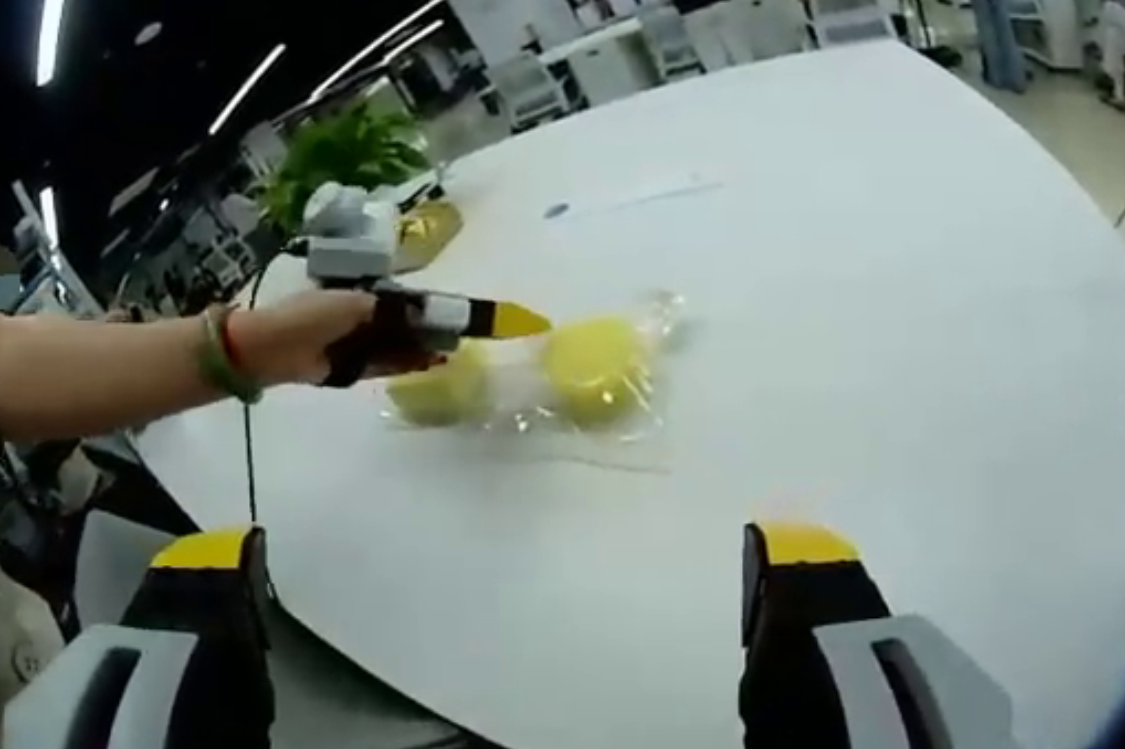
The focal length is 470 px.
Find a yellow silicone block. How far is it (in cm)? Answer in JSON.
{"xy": [447, 392], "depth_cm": 39.7}
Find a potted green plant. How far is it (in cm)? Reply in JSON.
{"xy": [359, 146], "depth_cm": 82.5}
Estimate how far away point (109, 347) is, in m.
0.241
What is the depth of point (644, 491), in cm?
26.5
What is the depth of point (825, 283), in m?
0.302
